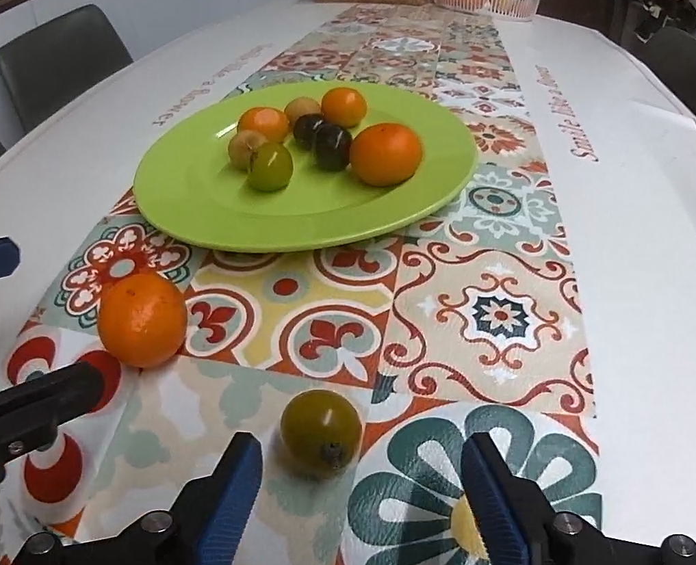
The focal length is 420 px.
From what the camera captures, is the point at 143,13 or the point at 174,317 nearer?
the point at 174,317

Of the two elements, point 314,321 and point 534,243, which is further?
point 534,243

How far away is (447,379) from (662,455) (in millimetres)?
101

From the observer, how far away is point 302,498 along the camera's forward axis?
12.9 cm

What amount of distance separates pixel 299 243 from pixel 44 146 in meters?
0.404

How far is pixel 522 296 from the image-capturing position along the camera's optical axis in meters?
0.189

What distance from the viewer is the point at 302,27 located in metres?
0.614

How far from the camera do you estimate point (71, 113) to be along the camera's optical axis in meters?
0.440

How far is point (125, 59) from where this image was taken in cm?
93.9

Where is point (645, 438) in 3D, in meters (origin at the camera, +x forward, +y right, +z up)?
(0.134, 0.123, -0.061)

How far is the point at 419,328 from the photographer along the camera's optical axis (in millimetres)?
177

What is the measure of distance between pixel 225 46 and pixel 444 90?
0.379m

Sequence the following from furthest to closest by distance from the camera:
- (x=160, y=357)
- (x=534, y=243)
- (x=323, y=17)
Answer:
(x=323, y=17) > (x=534, y=243) > (x=160, y=357)

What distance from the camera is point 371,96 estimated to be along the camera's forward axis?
31.7 centimetres

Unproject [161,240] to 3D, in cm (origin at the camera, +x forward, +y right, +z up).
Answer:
(22.8, -10.8, 2.6)

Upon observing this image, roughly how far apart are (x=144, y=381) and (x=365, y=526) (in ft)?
0.357

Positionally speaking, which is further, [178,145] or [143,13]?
[143,13]

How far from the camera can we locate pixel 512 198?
242 mm

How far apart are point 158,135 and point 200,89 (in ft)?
0.373

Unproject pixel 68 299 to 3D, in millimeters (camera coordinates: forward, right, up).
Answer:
(200, -157, -5)

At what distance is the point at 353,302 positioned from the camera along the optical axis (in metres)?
0.189

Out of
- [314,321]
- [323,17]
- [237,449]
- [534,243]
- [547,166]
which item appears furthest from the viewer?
[323,17]

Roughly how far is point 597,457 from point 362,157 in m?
0.187
